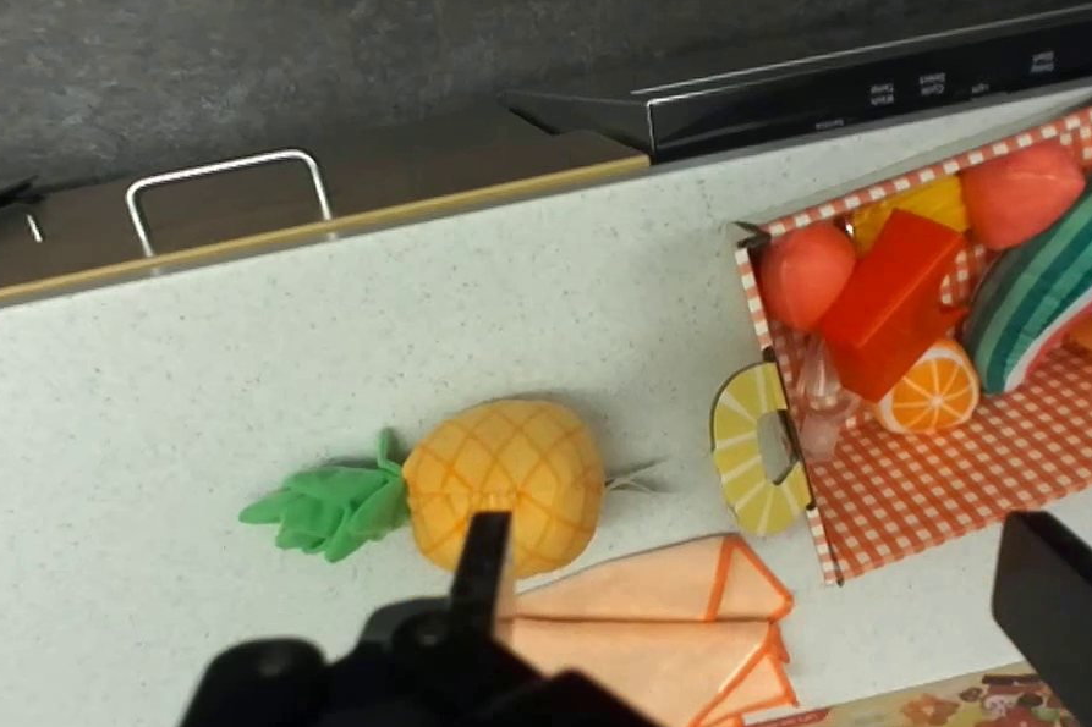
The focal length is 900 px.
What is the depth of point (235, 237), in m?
0.446
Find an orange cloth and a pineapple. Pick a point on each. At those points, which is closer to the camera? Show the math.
Orange cloth: at (654, 622), depth ~ 51.9 cm
Pineapple: at (508, 457), depth ~ 40.4 cm
Depths: 40.4 < 51.9
Closer to the camera: pineapple
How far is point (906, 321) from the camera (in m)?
0.410
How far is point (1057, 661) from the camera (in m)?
0.140
